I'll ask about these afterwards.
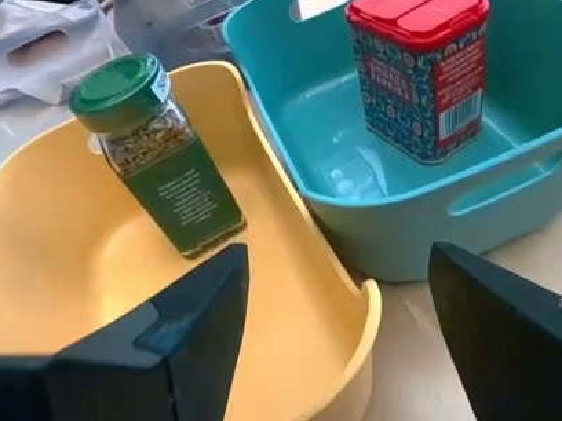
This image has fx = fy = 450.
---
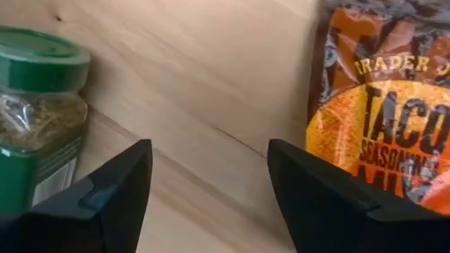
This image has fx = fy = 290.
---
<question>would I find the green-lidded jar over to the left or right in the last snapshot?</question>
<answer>left</answer>
